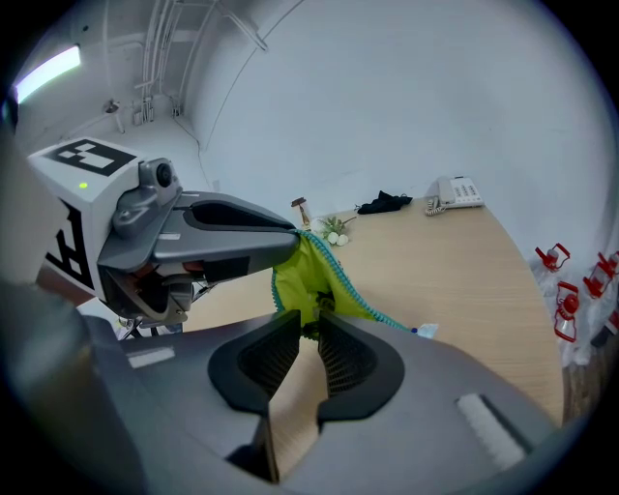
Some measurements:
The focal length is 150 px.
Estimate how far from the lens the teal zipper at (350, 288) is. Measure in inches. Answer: 3.8
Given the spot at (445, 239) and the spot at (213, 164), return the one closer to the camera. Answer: spot at (445, 239)
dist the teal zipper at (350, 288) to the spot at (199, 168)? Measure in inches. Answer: 103.4
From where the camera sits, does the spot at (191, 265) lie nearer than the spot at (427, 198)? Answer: yes
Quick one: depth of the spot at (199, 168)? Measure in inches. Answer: 68.9
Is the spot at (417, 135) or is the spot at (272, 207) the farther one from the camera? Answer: spot at (272, 207)
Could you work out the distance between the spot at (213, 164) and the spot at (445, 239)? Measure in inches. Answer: 93.6
